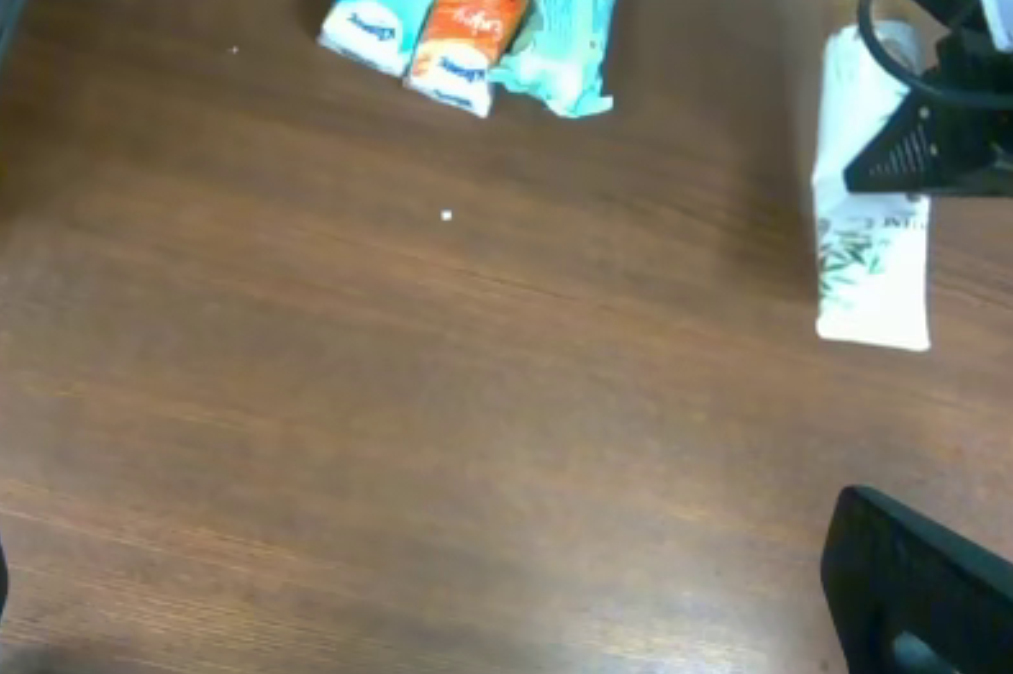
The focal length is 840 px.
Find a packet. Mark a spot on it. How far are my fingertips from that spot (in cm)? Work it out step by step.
Where the fingertips would meet: at (412, 540), depth ≈ 9.5 cm
Packet: at (478, 11), depth ≈ 46.9 cm
Forward = object depth − fingertip depth = 46.9 − 9.5 = 37.4 cm
Right of the fingertips ≈ 3.3 cm
Down from the fingertips ≈ -16.6 cm
Total distance = √(forward² + right² + down²) = √(37.4² + 3.3² + (-16.6)²) = 41.1 cm
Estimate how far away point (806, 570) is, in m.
0.469
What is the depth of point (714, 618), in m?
0.452
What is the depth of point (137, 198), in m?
0.441
